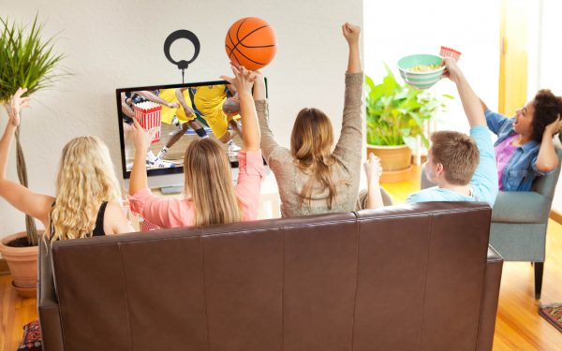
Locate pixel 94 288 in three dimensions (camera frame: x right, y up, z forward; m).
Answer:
(-0.63, -0.38, 2.27)

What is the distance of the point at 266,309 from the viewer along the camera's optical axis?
2.43 m

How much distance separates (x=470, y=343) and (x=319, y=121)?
1075mm

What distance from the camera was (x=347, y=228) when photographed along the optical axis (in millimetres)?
2422

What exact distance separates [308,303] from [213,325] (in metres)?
0.35

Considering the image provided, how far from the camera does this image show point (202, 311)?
238cm

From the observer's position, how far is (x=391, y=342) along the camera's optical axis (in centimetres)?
258

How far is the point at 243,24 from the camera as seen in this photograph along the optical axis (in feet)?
11.0

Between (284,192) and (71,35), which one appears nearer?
(284,192)

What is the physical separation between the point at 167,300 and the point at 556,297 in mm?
2554

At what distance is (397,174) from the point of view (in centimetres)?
634

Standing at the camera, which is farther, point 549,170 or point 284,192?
point 549,170

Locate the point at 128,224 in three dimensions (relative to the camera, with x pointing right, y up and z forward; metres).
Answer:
(-0.61, -0.19, 2.70)

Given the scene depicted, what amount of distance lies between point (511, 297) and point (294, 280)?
78.6 inches

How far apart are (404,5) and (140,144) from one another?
4337 millimetres

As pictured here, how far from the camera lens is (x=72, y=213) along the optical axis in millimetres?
2627

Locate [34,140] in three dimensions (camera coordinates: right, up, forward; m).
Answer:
(-1.62, 0.23, 4.43)

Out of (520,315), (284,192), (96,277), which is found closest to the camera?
(96,277)

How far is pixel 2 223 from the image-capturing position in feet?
14.8

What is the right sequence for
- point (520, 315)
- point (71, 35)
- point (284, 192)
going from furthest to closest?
point (71, 35) > point (520, 315) > point (284, 192)

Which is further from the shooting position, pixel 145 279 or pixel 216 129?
pixel 216 129

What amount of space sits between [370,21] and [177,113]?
280 centimetres

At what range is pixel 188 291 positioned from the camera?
2348 millimetres
